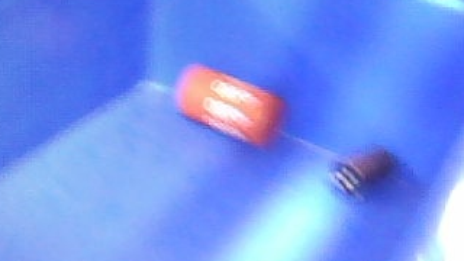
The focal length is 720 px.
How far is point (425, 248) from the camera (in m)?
0.30
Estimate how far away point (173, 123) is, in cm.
61.8
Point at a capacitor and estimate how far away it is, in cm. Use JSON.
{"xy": [366, 167], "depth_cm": 56.2}
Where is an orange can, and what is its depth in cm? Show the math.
Position in the image: (213, 97)
Edge pixels: (179, 84), (279, 126)
Span in the image = sqrt((279 - 179)^2 + (126 - 84)^2) = 108 px
Real span: about 9.4 cm
Distance = focal length * real span / span in the image = 720 * 9.4 / 108 = 62.7 cm
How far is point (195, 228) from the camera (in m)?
0.52
